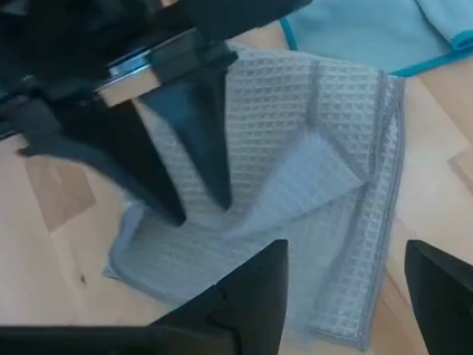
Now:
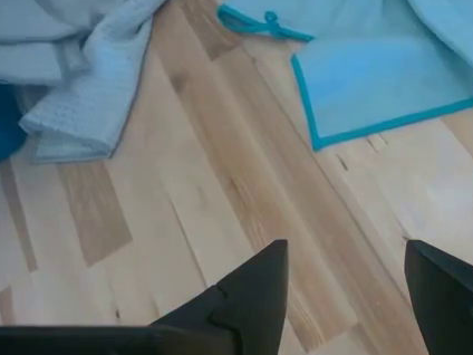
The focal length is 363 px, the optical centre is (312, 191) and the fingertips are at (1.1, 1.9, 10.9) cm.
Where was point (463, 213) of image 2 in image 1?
[436, 171]
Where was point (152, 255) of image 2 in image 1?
[116, 218]
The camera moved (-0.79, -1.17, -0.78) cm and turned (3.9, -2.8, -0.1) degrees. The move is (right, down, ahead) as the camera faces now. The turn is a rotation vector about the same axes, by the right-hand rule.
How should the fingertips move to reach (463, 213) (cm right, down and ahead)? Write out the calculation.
In image 1: (436, 171)
Lens distortion: small
Without the rotation = (436, 171) rotated by (-3.9, 2.8, 0.1) degrees = (456, 196)
Parallax in y = 196 - 213 = -17 px
Pixels from centre = 196 - 191 = 5 px
Depth = (focal length * move down - pixels from centre * move ahead) / parallax = (363 * (-1.17) - 5 * (-0.78)) / (-17) = (-424.71 - (-3.9)) / (-17) = -420.81 / (-17) = 24.8 cm
Right of the camera = (x - centre x) * depth / focal length = (463 - 312) * 24.8 / 363 = 10.3 cm
Down from the camera = (y - centre y) * depth / focal length = (213 - 191) * 24.8 / 363 = 1.5 cm
Offset = (right, down, depth) - fingertips = (10.3, 1.5, 24.8) - (1.1, 1.9, 10.9) = (9.2, -0.4, 13.9) cm
Between the fingers? no
